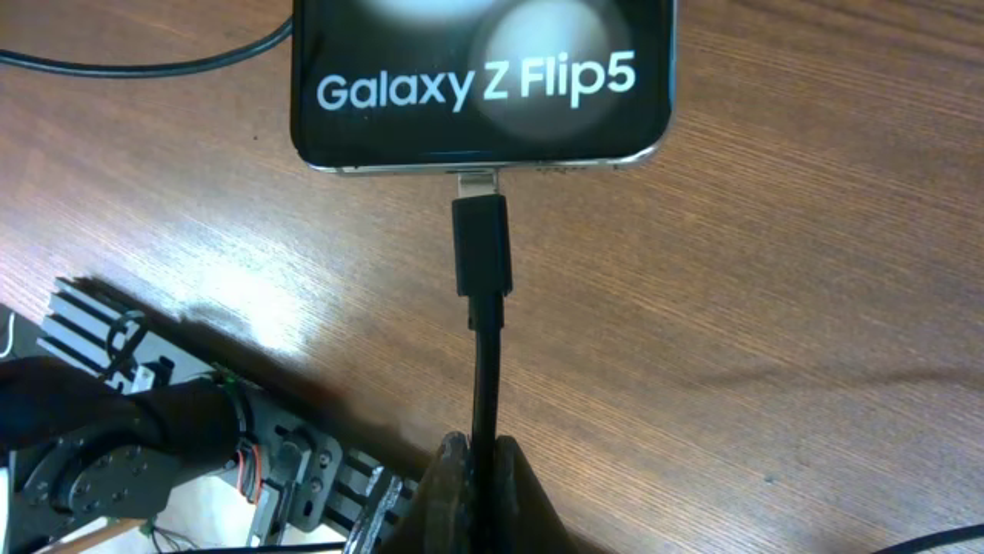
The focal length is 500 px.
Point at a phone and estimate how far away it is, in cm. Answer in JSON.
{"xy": [446, 85], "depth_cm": 8.0}
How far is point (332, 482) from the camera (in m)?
0.316
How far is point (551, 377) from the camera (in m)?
0.305
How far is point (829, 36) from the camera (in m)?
0.261
